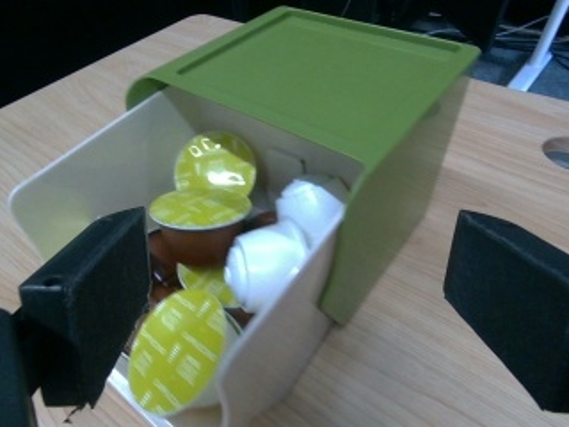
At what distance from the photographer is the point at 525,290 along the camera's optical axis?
0.07 m

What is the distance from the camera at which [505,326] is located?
79mm

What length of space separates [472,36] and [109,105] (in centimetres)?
159.0

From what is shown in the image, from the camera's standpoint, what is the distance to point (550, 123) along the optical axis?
37.9 centimetres

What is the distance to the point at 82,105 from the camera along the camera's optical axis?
438 mm

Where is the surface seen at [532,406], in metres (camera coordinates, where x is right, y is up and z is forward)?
(0.129, -0.101, 0.209)

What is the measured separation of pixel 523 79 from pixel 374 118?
1649 millimetres

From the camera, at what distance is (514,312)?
77mm

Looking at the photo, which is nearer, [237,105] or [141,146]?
[237,105]

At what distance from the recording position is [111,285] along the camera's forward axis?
0.237ft

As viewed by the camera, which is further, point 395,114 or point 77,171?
point 77,171

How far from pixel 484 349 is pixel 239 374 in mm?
168

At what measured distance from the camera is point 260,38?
0.24 meters

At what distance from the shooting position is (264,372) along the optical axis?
15.3 centimetres

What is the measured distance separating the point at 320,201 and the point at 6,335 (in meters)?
0.16

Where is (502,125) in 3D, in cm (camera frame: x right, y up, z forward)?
(20.7, 8.4, 38.1)

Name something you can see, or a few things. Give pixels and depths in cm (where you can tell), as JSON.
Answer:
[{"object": "box", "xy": [274, 221]}, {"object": "green lid", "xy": [310, 72], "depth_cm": 21.0}]

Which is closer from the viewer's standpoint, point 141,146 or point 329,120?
point 329,120
